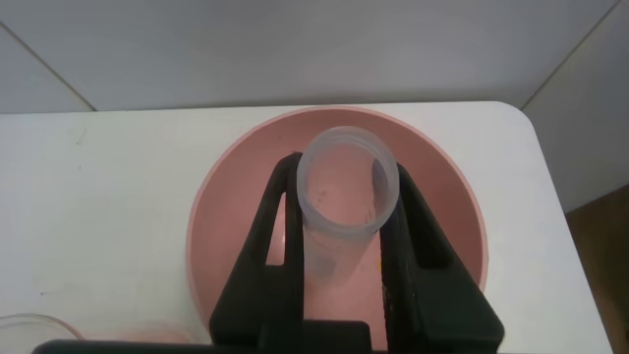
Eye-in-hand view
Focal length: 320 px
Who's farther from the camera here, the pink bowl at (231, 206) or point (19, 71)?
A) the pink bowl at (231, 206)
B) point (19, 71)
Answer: B
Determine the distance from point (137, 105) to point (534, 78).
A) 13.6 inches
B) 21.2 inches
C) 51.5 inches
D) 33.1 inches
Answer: A
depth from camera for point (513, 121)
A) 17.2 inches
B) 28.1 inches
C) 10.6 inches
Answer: C
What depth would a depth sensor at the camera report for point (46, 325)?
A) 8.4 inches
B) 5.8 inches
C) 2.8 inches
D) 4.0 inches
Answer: A
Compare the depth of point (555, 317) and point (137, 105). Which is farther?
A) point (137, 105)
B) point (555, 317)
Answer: A
